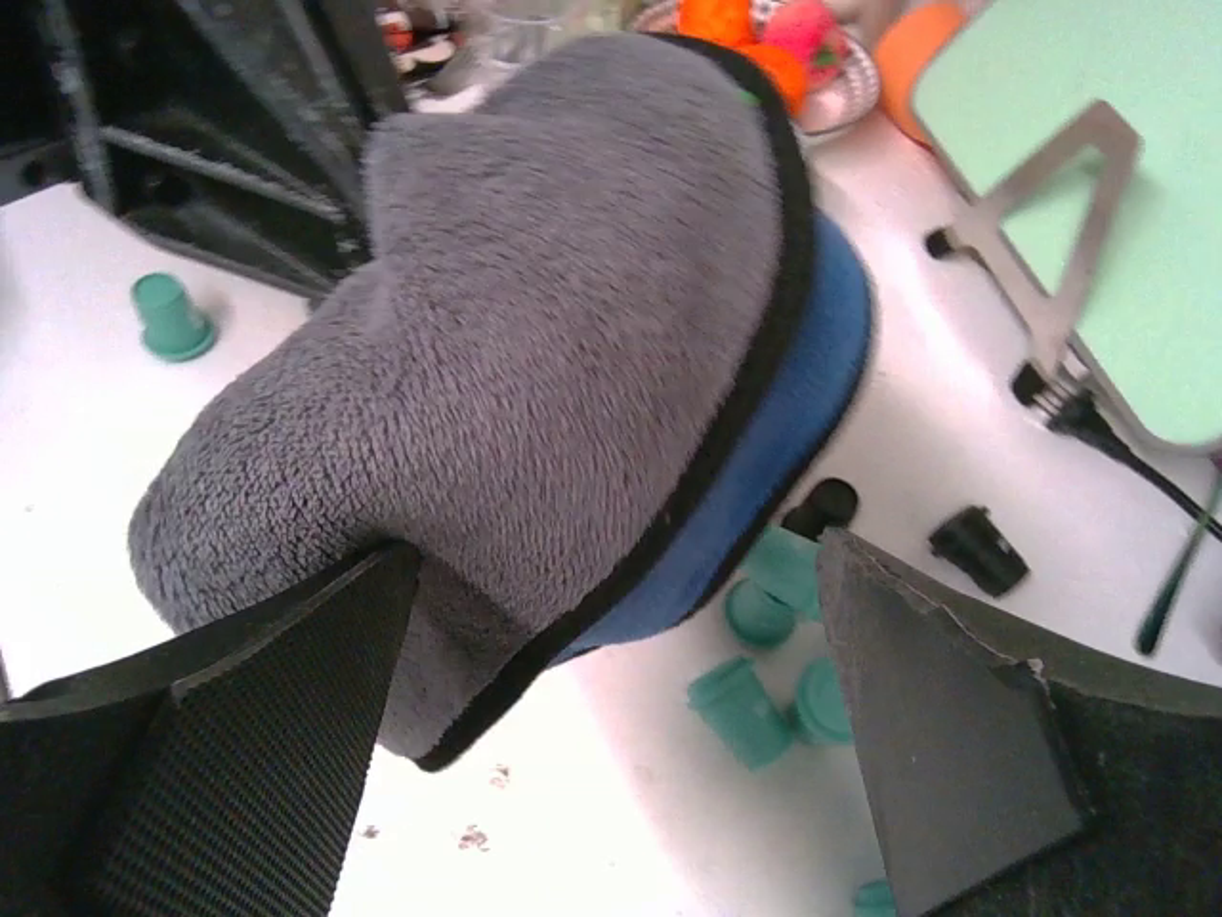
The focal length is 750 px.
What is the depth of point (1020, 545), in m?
0.410
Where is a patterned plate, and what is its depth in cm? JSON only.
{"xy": [846, 100], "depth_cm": 59.8}
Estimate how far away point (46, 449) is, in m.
0.383
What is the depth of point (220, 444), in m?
0.128
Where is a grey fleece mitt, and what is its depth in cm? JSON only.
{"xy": [499, 400], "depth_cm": 12.9}
